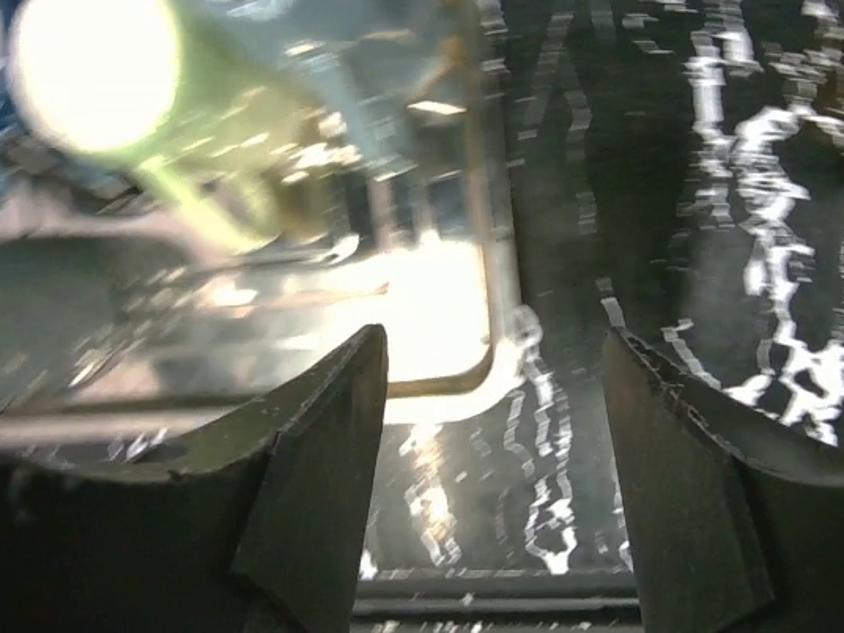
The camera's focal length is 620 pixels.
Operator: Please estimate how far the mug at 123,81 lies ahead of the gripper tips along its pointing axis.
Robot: 12.5 cm
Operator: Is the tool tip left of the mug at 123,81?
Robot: no
